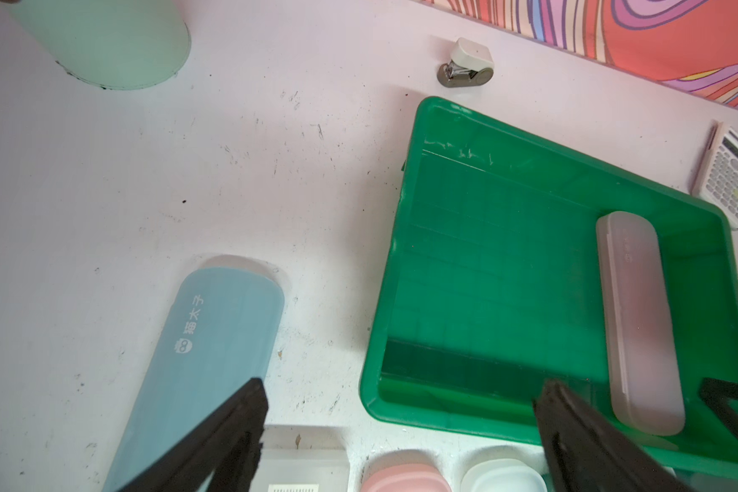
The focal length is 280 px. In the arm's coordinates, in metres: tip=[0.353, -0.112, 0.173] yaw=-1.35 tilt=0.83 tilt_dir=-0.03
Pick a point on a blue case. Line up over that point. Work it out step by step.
Blue case: at (218, 334)
Where the gripper would land: (362, 366)
Gap right in the image: about -0.101 m
Gap up in the image: about 0.019 m
Image right, in the arm's axes = (cos(yaw), sin(yaw)) = (cos(-1.35), sin(-1.35)) = (0.219, -0.976)
Image up, in the arm's axes = (-sin(yaw), cos(yaw)) = (0.976, 0.219)
Move = gap right * image right + gap up * image up = -0.101 * (0.219, -0.976) + 0.019 * (0.976, 0.219) = (-0.004, 0.103) m
Goal = tip + move = (0.353, -0.112) + (-0.004, 0.103) = (0.349, -0.009) m
Distance to move = sqrt((-0.004)^2 + 0.103^2) = 0.103 m
Lined up before moving (within 0.02 m)? 0.103 >= 0.02, so no
